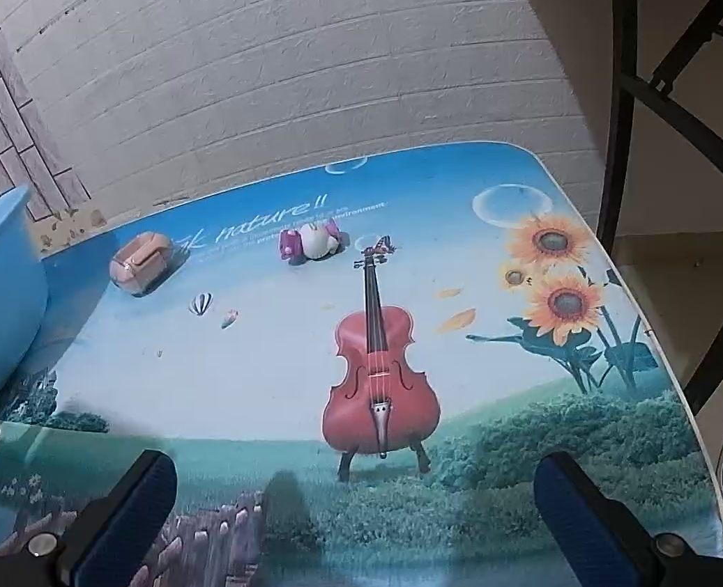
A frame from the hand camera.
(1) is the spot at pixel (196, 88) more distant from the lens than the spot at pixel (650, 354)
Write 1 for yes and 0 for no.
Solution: 1
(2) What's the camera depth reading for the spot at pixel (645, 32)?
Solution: about 51.6 cm
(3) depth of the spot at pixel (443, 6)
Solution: about 56.3 cm
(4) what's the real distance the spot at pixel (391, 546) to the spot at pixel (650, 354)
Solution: about 13.1 cm
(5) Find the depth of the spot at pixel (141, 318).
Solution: about 24.6 cm
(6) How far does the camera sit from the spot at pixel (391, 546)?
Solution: about 12.2 cm
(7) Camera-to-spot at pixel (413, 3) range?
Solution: about 56.4 cm
